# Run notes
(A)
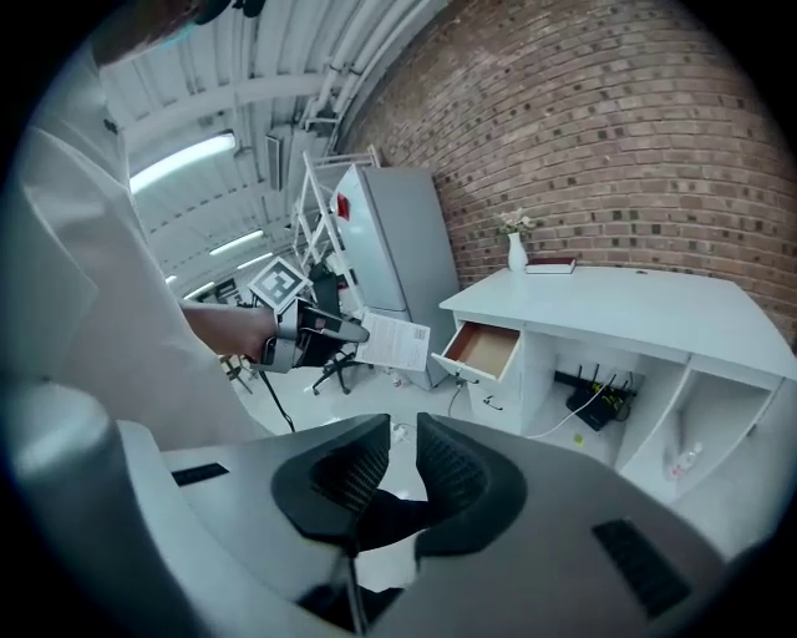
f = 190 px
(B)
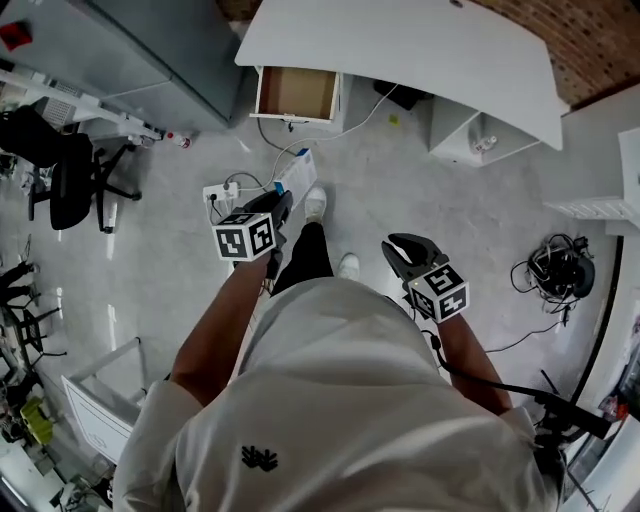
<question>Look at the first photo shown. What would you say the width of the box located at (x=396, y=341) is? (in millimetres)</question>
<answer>A gripper closing on the box located at (x=396, y=341) needs an opening of about 115 millimetres.</answer>
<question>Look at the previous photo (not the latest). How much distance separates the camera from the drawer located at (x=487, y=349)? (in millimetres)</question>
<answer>The drawer located at (x=487, y=349) lies at roughly 858 millimetres from the camera.</answer>
